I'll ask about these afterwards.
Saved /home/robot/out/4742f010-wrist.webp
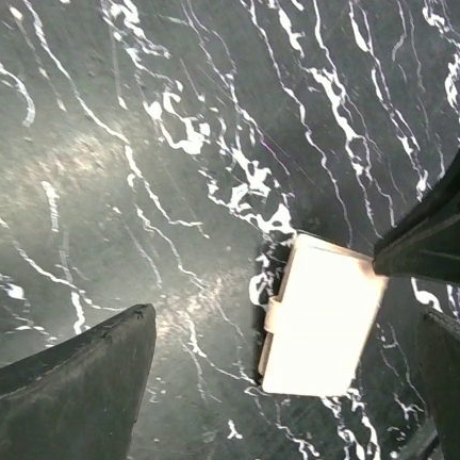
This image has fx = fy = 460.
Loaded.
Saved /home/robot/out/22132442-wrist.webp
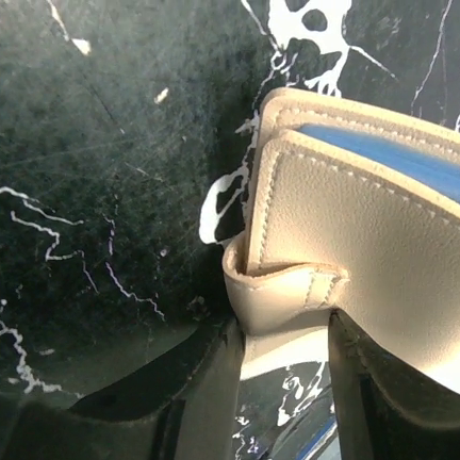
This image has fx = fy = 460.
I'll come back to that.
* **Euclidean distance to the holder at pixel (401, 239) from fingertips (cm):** 6.1
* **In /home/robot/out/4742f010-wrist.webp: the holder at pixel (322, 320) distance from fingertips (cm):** 17.9
